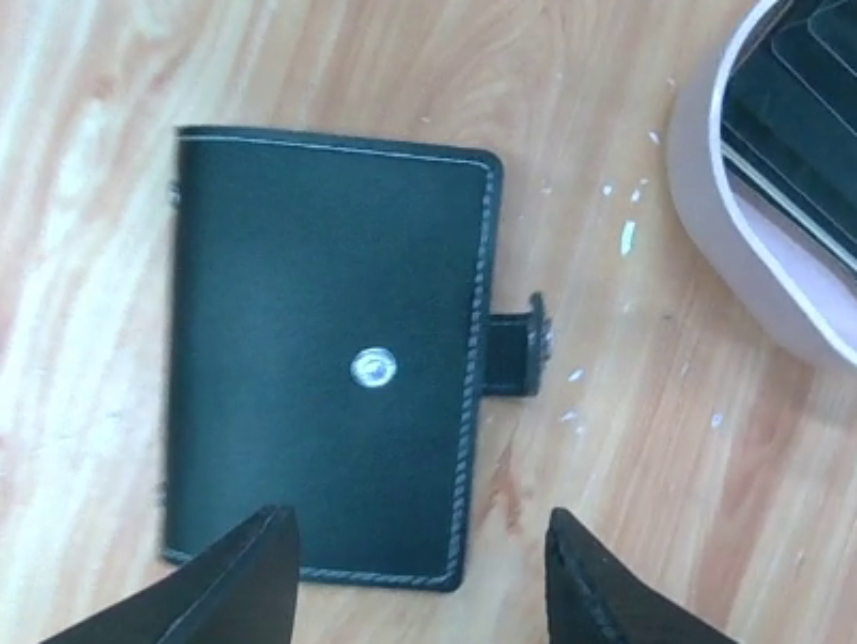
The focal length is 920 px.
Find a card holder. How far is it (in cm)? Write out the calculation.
Position in the image: (340, 349)
Edge pixels: (345, 583), (368, 140)
Size in pixels = sqrt((368 - 345)**2 + (583 - 140)**2) = 444 px
Actual size ~ 10.3 cm
Distance from the camera = focal length * actual size / size in pixels = 920 * 10.3 / 444 = 21.3 cm
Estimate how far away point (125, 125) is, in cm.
22.8
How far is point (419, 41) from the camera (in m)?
0.231
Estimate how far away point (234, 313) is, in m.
0.213
